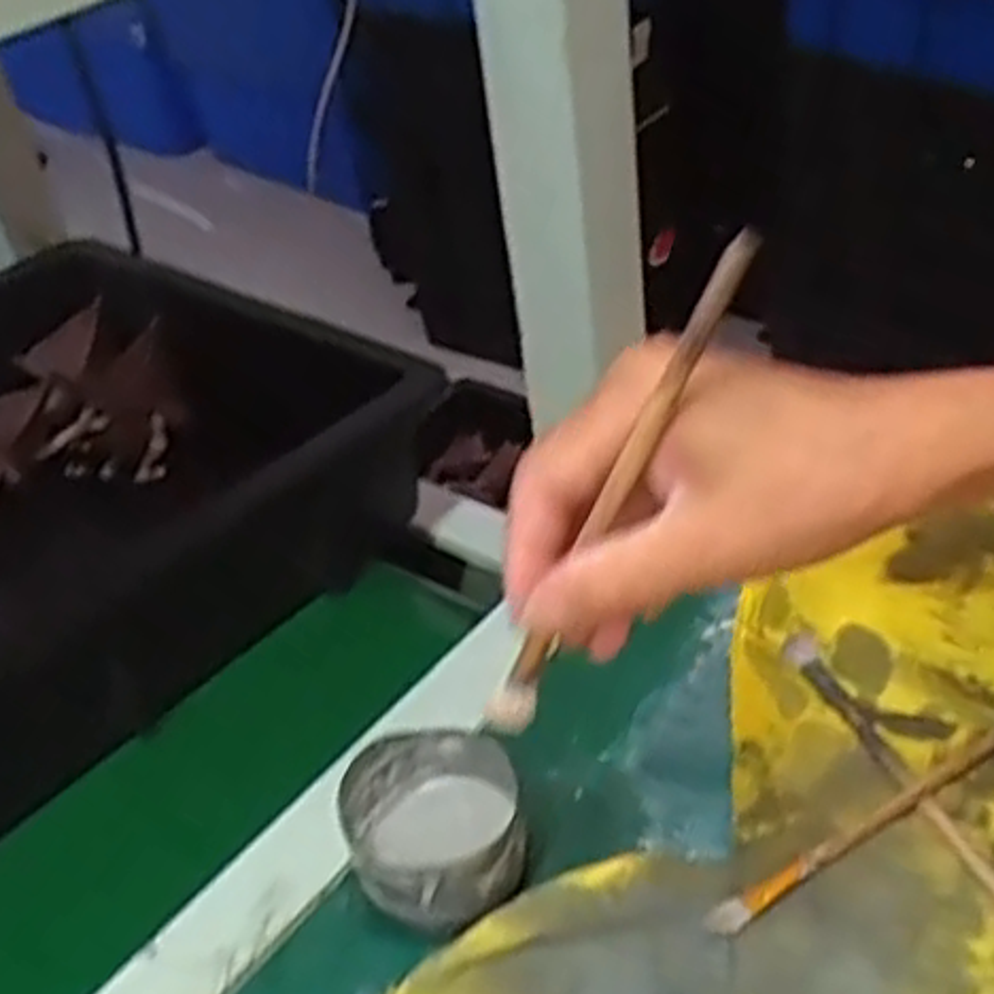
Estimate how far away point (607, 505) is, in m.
0.321
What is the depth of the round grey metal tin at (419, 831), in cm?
45.9
